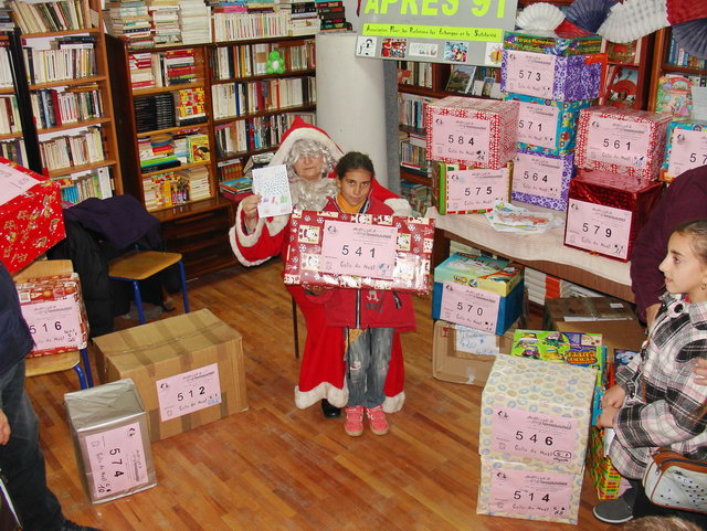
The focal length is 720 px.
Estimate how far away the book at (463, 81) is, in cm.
453.5
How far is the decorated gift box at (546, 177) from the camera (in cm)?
336.1
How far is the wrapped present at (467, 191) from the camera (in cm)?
340.0
